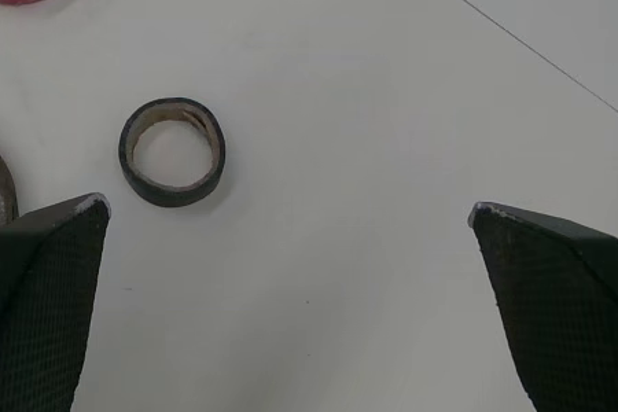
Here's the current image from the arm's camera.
(1) Tell me which way the black tape roll should move sideways to be centred in the frame.
[A] left [B] right
Solution: B
(2) Is the black tape roll less wide than 97 mm?
[A] No [B] Yes
Solution: B
